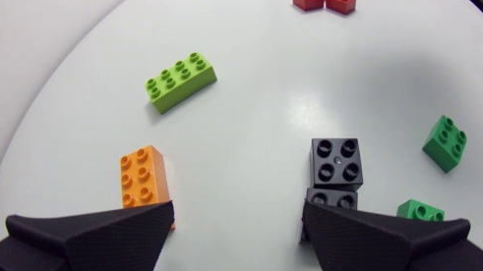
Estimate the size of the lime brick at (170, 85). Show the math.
Actual size ≈ 6.3 cm
Opposite edges: (149, 99), (209, 62)
Size in the image = √((209 - 149)² + (99 - 62)²) = 70 px
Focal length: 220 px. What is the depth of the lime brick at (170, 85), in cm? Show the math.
Distance from the camera = focal length · actual size / size in the image = 220 · 6.3 / 70 = 19.8 cm
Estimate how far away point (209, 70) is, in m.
0.192
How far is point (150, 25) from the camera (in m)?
0.310
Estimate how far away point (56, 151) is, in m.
0.220
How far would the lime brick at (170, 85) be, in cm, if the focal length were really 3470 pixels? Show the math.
Distance from the camera = focal length · actual size / size in the image = 3470 · 6.3 / 70 = 312.3 cm
